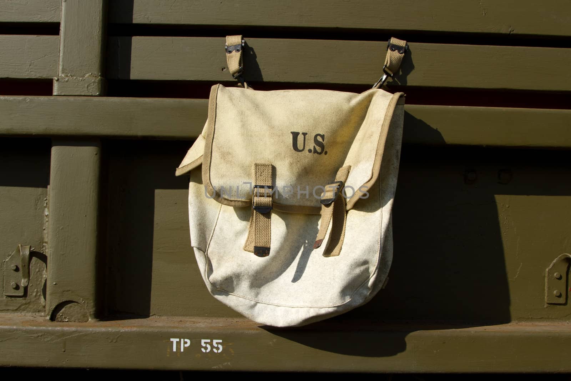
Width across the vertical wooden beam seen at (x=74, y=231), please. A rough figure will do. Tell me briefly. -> It's about 7 cm across.
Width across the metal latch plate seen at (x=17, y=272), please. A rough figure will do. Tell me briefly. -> It's about 4 cm across.
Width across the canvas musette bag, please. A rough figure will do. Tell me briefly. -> It's about 31 cm across.
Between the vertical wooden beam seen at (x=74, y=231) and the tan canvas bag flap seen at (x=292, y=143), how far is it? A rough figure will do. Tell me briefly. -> Straight line: 35 cm.
